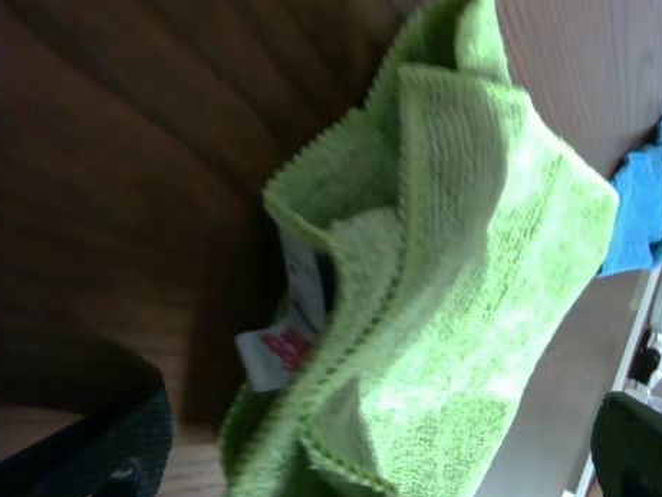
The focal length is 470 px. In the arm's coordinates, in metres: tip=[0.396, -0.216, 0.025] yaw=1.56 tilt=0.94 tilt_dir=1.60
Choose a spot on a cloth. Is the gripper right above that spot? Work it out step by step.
Cloth: pixel (455, 208)
Going straight down, the gripper lands at: (342, 397)
Offset right in the image ≈ 0.030 m
Offset up in the image ≈ 0.035 m
Image right, in the arm's axes = (cos(yaw), sin(yaw)) = (cos(1.56), sin(1.56)) = (0.011, 1.000)
Image up, in the arm's axes = (-sin(yaw), cos(yaw)) = (-1.000, 0.011)
Move = offset right × image right + offset up × image up = 0.030 × (0.011, 1.000) + 0.035 × (-1.000, 0.011) = (-0.035, 0.030) m
New position = tip + move = (0.396, -0.216) + (-0.035, 0.030) = (0.361, -0.186) m
Distance to move = √((-0.035)² + 0.030²) = 0.046 m
Lined up (within 0.02 m)? 0.046 ≥ 0.02, so no
